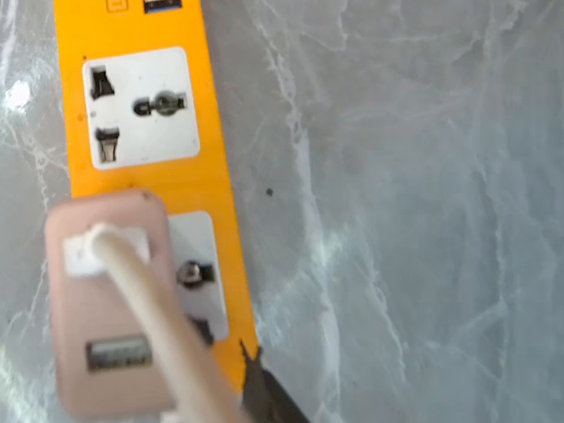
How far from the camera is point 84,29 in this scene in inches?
5.18

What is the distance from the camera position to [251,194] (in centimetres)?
17.4

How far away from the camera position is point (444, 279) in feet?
0.620

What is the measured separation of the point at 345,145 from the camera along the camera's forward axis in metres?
0.184

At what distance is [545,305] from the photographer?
0.646 ft

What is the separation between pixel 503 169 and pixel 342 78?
61 millimetres

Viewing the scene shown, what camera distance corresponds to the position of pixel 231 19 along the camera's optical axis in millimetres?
175

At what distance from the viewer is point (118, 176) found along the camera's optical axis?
5.21 inches

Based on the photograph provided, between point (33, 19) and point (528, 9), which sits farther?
point (528, 9)

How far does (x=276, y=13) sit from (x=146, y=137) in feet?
0.257

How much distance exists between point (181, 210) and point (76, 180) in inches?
1.31

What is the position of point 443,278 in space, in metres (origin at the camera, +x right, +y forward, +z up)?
(0.050, 0.189, -0.019)

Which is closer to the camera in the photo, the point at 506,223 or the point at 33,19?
the point at 33,19

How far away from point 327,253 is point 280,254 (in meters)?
0.016

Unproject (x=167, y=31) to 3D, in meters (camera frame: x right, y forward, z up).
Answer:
(-0.035, 0.139, 0.053)

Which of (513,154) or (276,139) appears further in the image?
(513,154)

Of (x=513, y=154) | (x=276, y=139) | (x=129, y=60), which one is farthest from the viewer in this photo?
(x=513, y=154)

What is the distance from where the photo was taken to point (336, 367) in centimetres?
17.8

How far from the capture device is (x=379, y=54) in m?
0.189

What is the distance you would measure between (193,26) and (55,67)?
2.34 inches

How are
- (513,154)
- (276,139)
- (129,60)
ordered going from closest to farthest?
(129,60) < (276,139) < (513,154)

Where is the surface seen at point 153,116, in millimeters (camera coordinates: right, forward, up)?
(-39, 136, 27)

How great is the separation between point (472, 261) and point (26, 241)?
15.6 cm
